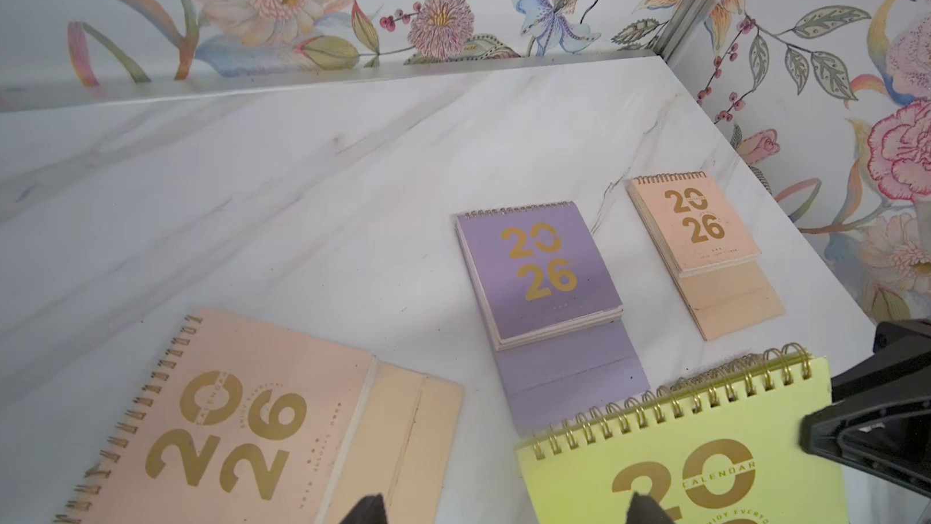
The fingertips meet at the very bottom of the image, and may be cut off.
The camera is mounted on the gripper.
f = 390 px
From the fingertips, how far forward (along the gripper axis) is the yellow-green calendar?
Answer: 69 millimeters
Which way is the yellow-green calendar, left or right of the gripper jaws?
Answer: Right
